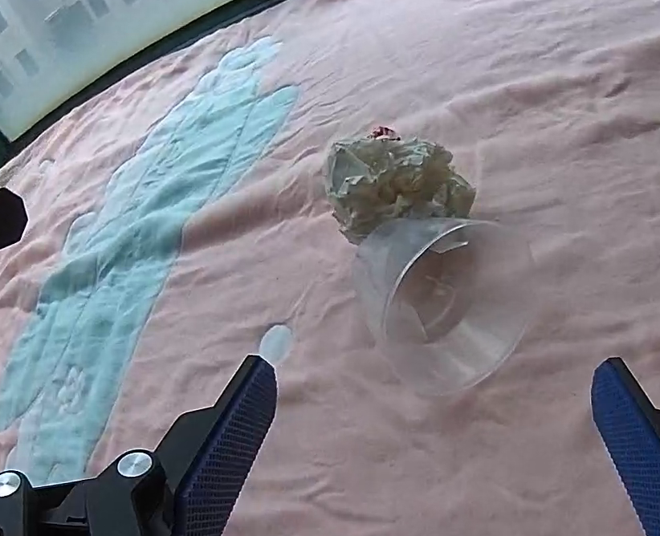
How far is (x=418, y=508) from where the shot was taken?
0.529 ft

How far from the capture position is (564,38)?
27.3 cm

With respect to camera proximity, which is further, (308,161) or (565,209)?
(308,161)

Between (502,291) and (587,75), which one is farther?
(587,75)

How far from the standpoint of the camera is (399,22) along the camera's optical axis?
0.38 meters

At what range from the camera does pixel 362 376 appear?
0.20m

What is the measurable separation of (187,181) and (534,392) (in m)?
0.29

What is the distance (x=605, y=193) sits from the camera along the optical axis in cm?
19.7

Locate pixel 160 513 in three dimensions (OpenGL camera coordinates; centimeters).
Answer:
(-3.0, -4.0, -7.2)

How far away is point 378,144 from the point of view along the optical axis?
0.660 feet

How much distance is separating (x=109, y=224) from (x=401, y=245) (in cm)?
30.7

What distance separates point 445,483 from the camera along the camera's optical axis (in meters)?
0.16

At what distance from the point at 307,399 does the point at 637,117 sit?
8.43 inches

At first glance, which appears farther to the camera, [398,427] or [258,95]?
[258,95]

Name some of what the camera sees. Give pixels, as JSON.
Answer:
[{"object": "clear plastic cup", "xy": [442, 305]}]

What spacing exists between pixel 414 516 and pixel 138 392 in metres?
0.17

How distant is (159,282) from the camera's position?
30.8cm

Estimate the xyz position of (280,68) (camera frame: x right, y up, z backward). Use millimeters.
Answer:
(-49, 175, -415)
